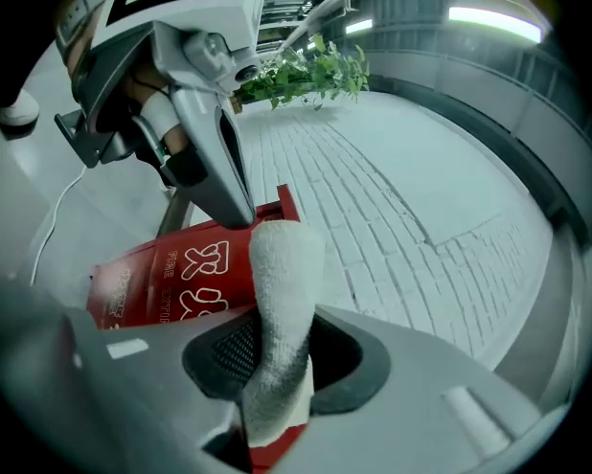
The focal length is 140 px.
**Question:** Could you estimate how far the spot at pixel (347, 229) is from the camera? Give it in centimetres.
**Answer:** 44.1 cm.

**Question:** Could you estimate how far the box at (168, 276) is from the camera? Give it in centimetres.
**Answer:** 15.4 cm.

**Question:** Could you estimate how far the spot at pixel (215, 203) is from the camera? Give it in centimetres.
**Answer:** 8.3 cm.

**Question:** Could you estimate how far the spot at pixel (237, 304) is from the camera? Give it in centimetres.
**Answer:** 13.5 cm.

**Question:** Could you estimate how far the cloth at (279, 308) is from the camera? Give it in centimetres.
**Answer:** 7.7 cm.

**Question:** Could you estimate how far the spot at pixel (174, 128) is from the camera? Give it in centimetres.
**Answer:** 4.4 cm.

